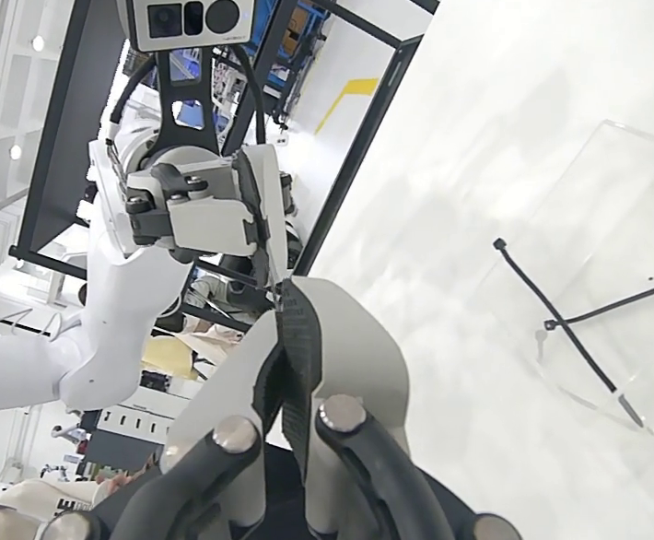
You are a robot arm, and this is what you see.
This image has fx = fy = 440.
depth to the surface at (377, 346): 3.8 in
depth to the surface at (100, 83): 32.4 in
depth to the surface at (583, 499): 7.7 in
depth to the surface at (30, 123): 148.2 in
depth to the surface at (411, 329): 13.9 in
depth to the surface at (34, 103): 145.5 in
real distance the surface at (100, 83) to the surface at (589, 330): 35.5 in
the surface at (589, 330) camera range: 8.7 in
